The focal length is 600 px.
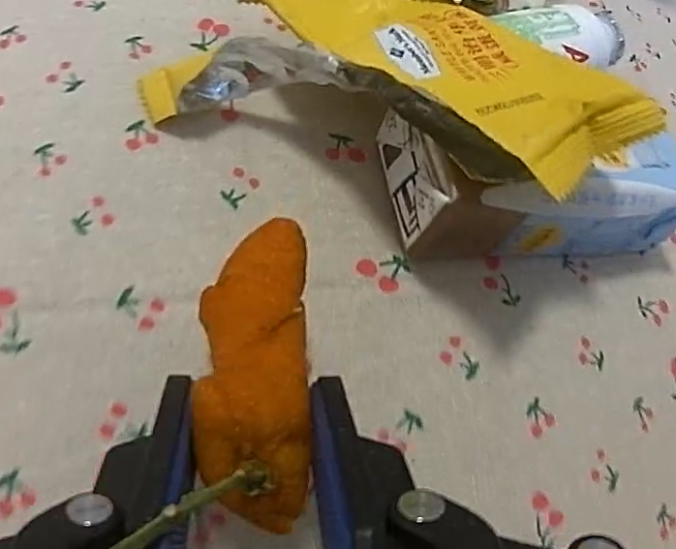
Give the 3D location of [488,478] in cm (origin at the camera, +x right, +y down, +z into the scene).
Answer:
(4.5, 5.9, 16.3)

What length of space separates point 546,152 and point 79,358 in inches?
5.07

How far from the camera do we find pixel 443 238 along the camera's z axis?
0.581 feet

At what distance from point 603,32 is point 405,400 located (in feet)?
0.61

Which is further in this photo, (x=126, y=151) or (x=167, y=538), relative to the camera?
(x=126, y=151)

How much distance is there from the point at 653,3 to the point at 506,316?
0.29 meters

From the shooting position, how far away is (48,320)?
145mm

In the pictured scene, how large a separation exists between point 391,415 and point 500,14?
0.522 feet

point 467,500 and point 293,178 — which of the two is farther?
point 293,178

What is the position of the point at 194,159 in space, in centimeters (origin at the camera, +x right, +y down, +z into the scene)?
(-4.4, -3.6, 18.0)

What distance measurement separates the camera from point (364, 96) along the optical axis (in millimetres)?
212

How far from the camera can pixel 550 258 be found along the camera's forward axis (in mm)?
206

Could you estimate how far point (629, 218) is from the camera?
0.19 meters

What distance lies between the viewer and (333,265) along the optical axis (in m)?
0.18

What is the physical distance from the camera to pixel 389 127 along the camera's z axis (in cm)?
18.9

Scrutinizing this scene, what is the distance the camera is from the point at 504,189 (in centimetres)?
16.1

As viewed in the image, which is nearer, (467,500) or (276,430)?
(276,430)

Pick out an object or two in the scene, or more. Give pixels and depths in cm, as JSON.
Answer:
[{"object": "yellow snack bag", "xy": [472, 75], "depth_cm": 16.1}, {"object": "orange peel", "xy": [256, 355], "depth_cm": 11.3}]
